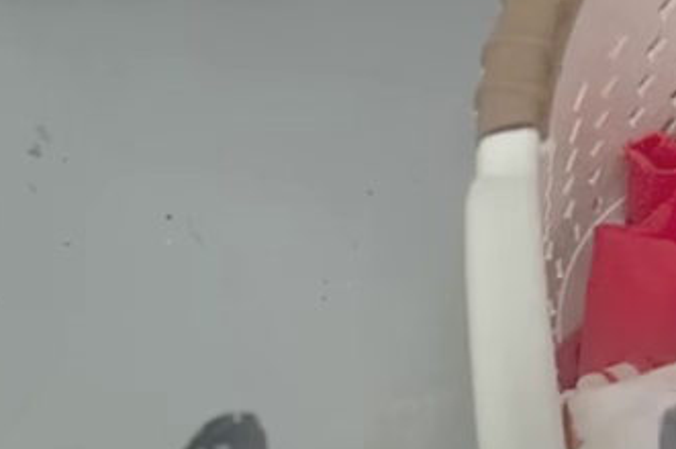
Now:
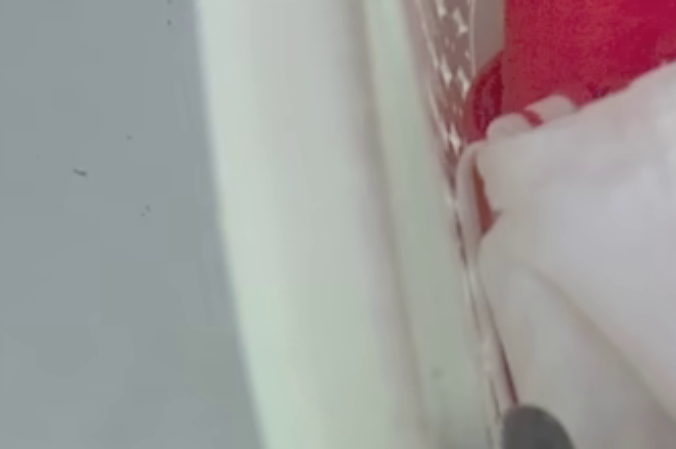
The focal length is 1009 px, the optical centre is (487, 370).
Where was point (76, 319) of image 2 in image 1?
out of view
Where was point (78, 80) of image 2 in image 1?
[238, 340]
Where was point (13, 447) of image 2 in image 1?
out of view
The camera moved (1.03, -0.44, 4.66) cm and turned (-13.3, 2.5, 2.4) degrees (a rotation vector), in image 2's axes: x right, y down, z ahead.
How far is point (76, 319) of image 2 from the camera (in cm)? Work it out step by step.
Same point in image 1: out of view, so can't triangulate
Depth by eye ~ 26.1 cm
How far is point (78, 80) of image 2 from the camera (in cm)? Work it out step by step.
Same point in image 1: (238, 340)
Lens distortion: small
Without the rotation = (238, 340) rotated by (13.3, -2.5, -2.4) degrees = (175, 110)
Disparity in x = 175 - 78 = 97 px
Pixels from centre = 175 - 487 = -312 px
Depth = (focal length * move right - pixels from centre * move ahead) / disparity = (1009 * 1.03 - (-312) * 4.66) / 97 = (1039.27 - (-1453.92)) / 97 = 2493.19 / 97 = 25.7 cm
